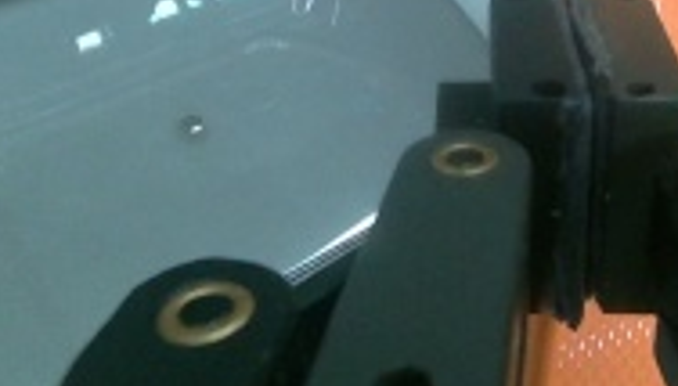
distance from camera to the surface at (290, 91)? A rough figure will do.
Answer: It's 27 centimetres away.
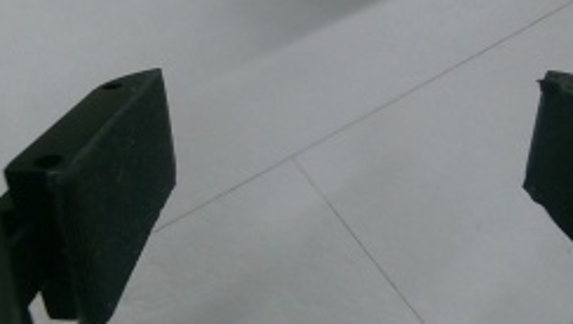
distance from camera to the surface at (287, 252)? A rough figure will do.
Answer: It's 16 centimetres away.
